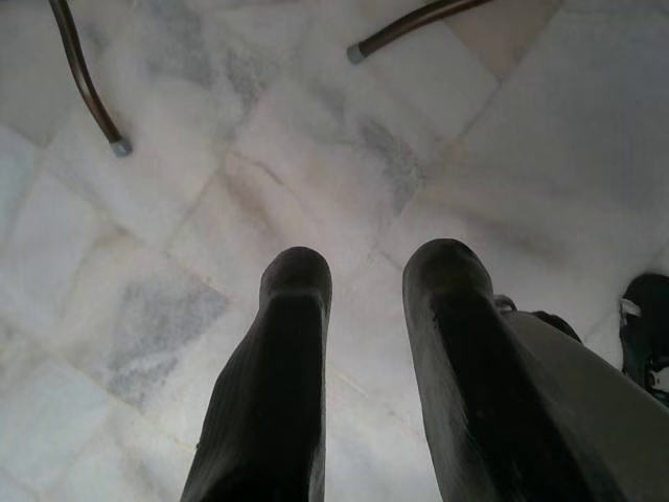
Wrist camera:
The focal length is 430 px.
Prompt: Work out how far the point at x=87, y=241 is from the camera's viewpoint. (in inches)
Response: 26.3 in

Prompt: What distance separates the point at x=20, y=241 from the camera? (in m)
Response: 0.684 m

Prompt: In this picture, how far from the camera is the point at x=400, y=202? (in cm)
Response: 60.0 cm

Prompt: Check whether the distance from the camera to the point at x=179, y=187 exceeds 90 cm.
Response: no

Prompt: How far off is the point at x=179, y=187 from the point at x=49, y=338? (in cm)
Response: 33.1 cm

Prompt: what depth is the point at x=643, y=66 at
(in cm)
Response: 55.9 cm

